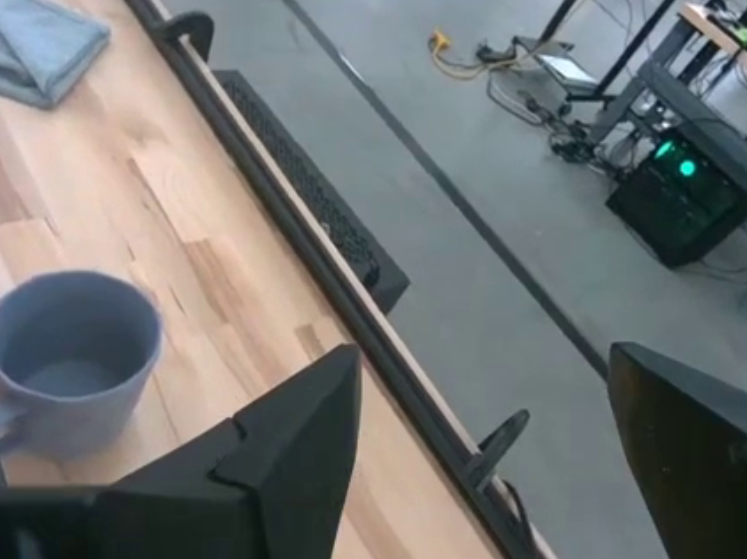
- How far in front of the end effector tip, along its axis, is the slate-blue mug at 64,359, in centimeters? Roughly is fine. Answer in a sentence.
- Moving straight along its axis, the tool tip reaches the level of the slate-blue mug at 64,359 after 24 cm.
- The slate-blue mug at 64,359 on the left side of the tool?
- yes
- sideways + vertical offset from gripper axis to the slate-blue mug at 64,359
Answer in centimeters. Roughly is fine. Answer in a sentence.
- The in-plane displacement from the gripper axis to the slate-blue mug at 64,359 amounts to 26 cm left and 14 cm down.
